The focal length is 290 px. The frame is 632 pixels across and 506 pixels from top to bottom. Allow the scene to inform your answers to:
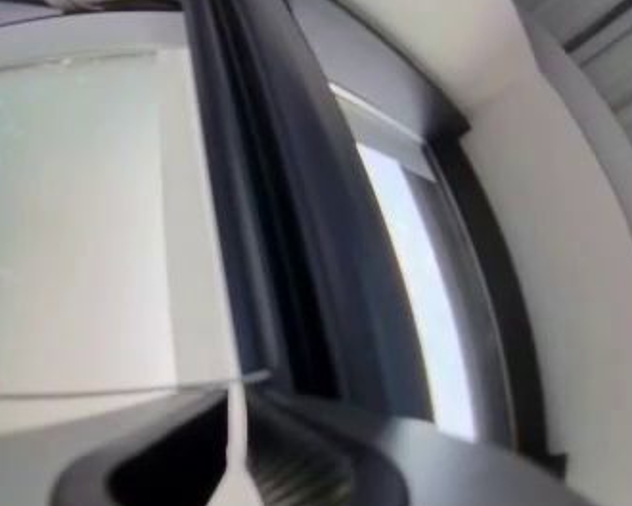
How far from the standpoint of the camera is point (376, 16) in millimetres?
430

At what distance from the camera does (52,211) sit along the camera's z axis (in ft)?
0.585

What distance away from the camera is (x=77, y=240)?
0.182m

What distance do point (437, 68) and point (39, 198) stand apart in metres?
0.753

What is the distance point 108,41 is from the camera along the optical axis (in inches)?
9.56

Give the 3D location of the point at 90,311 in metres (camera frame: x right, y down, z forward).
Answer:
(-0.166, 0.046, 0.171)

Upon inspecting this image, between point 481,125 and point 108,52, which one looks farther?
point 481,125

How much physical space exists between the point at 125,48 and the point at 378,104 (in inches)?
19.99

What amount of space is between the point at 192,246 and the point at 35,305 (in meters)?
0.137

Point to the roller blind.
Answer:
[288,207]

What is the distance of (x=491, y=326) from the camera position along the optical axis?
677mm

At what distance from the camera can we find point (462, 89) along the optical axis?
0.673 m

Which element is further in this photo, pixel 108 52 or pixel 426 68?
pixel 426 68

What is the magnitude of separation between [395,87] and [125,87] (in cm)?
51.7

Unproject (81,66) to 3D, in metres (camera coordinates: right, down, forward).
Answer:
(-0.271, -0.236, 0.237)

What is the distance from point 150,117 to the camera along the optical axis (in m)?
0.250

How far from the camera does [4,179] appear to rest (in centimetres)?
16.3

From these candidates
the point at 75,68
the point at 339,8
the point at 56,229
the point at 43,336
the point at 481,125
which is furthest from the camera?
the point at 481,125
